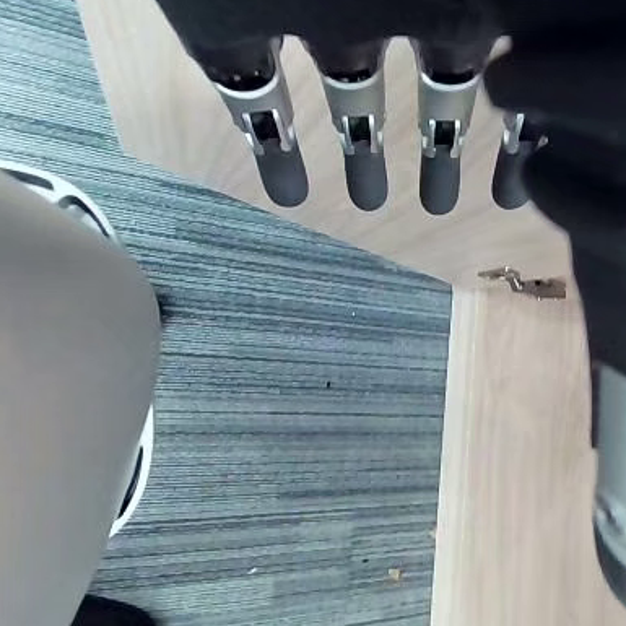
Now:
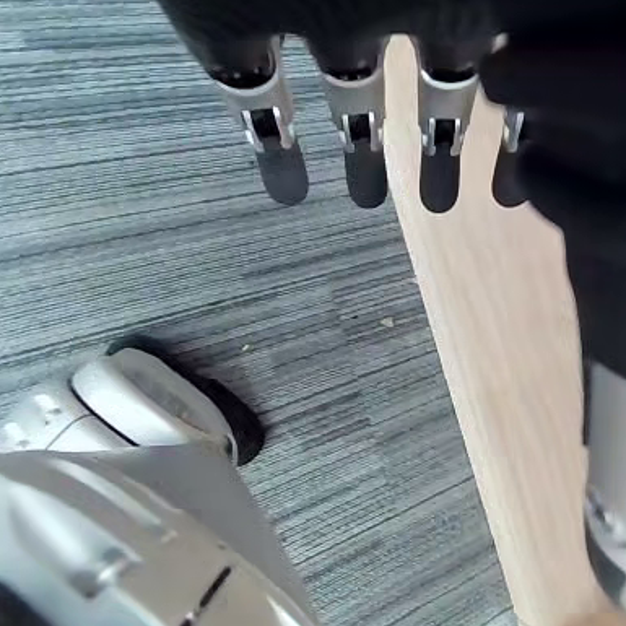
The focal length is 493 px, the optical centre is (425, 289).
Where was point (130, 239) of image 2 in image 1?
[195, 436]
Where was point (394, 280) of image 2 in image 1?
[415, 529]
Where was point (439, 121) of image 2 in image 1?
on the gripper
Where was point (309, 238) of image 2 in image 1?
[354, 469]
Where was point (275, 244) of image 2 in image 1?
[321, 468]
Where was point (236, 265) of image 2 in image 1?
[278, 482]
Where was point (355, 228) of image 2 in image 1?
[398, 467]
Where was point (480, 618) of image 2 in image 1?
out of view
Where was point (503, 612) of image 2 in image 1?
out of view
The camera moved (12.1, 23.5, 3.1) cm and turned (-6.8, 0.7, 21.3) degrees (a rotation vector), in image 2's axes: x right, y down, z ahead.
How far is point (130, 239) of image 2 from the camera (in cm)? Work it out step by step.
Same point in image 1: (195, 436)
Lens distortion: small
With the camera's turn undone = (195, 436) rotated by (6.8, -0.7, -21.3) degrees = (253, 447)
Parallax in y = 447 - 239 = 208 px
Pixels from centre = 447 - 289 = 158 px
Depth = (focal length × move down - pixels from centre × move ahead) / parallax = (493 × 23.5 - 158 × 3.1) / 208 = (11585.5 - 489.8) / 208 = 11095.7 / 208 = 53.3 cm
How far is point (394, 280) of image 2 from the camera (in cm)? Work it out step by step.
Same point in image 1: (415, 529)
Lens distortion: small
With the camera's turn undone = (415, 529) rotated by (6.8, -0.7, -21.3) degrees = (483, 450)
Parallax in y = 450 - 280 = 170 px
Pixels from centre = 450 - 289 = 161 px
Depth = (focal length × move down - pixels from centre × move ahead) / parallax = (493 × 23.5 - 161 × 3.1) / 170 = (11585.5 - 499.1) / 170 = 11086.4 / 170 = 65.2 cm
